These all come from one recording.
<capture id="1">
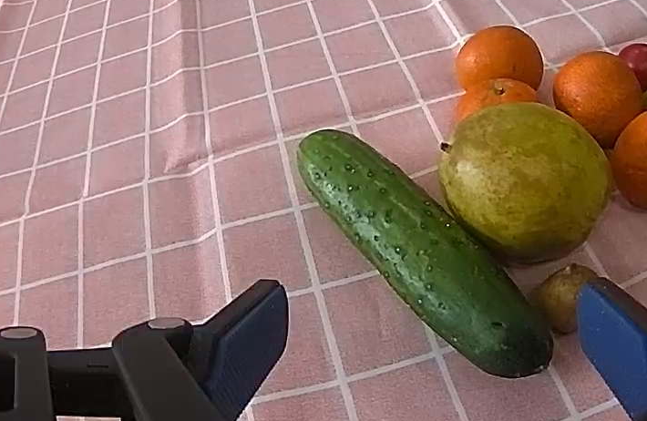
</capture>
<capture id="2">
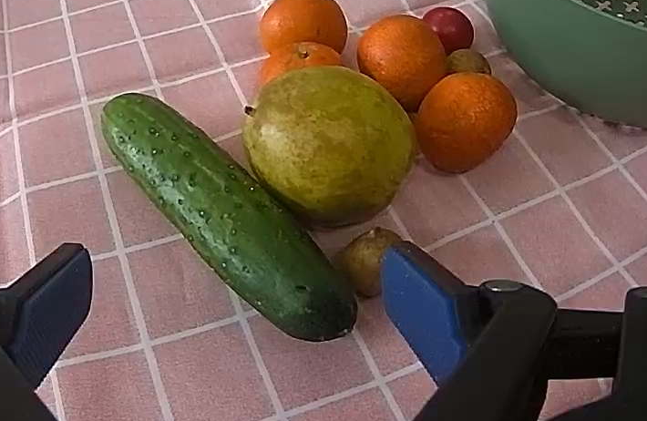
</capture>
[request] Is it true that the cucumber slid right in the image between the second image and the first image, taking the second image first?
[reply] yes
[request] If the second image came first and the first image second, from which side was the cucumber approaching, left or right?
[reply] left
